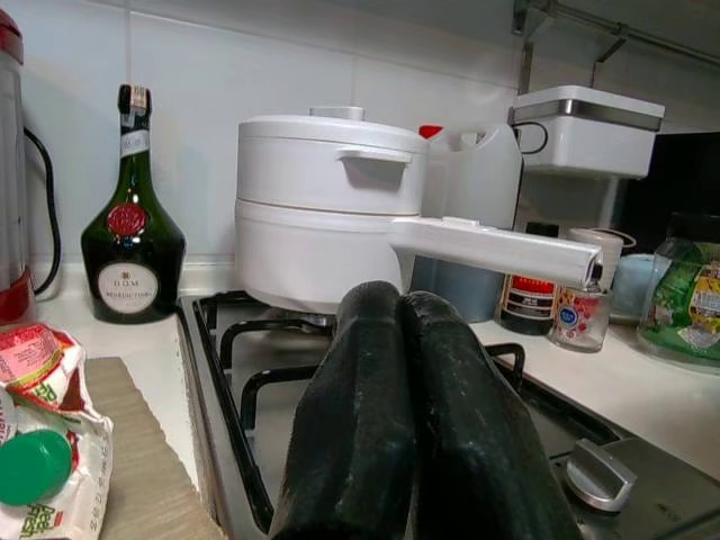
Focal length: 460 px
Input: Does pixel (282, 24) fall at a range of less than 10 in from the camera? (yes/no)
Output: no
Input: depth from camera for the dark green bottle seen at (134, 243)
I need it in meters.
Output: 0.439 m, roughly.
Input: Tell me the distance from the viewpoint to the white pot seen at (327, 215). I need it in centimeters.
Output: Somewhere near 37.6 cm.
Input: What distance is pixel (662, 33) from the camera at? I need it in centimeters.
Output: 85.3 cm.
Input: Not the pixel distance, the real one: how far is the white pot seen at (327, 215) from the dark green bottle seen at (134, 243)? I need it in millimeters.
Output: roughly 202 mm
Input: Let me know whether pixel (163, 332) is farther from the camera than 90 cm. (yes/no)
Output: no
